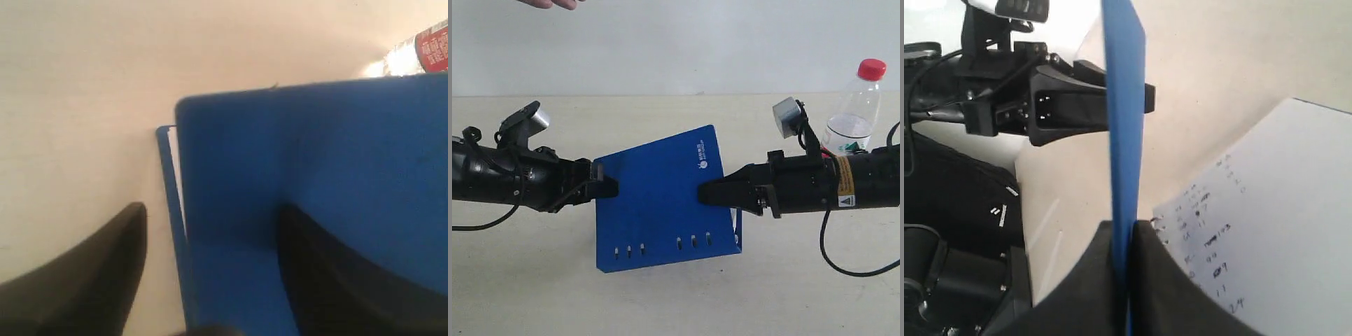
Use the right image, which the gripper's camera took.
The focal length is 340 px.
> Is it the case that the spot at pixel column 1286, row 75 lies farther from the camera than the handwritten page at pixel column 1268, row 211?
yes
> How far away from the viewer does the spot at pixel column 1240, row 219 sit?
Maybe 0.25 metres.
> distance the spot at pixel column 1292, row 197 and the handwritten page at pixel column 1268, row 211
Just about 0.02 metres.
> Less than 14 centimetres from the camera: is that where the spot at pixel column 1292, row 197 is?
no
